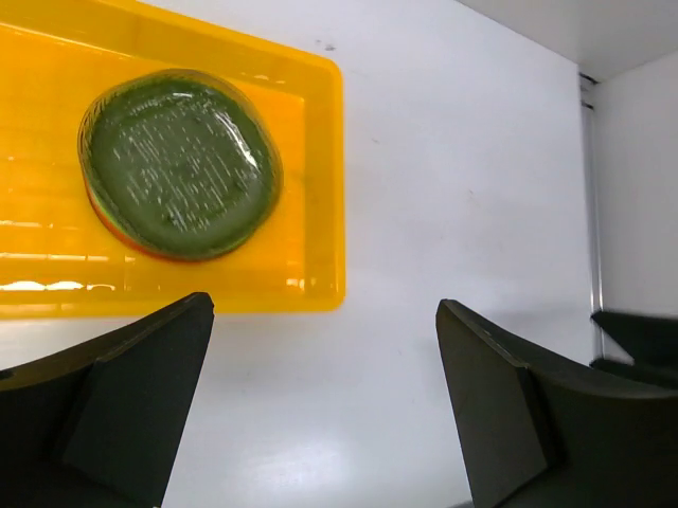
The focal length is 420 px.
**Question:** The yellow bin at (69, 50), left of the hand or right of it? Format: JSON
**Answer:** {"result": "left"}

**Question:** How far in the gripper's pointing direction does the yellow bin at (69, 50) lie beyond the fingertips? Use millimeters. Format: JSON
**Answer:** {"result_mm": 268}

